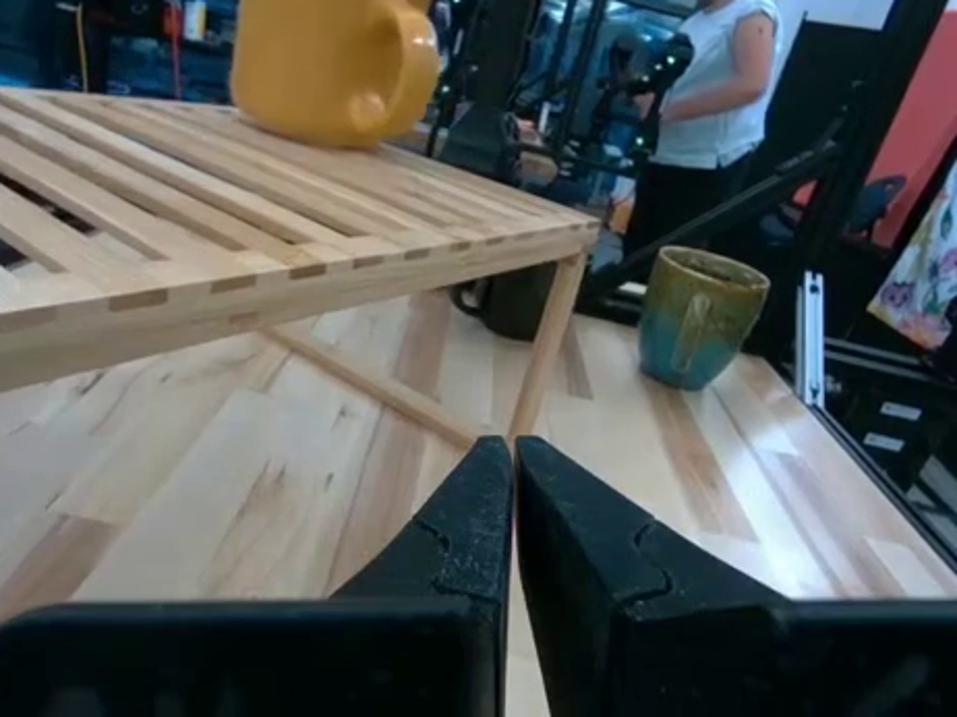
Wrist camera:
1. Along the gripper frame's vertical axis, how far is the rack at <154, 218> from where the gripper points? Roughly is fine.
Move 2 centimeters up.
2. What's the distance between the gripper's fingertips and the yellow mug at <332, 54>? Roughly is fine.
That's about 30 centimeters.
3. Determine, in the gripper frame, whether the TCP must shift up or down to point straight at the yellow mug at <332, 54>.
You'd move up.
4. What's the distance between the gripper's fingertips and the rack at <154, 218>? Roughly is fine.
That's about 16 centimeters.
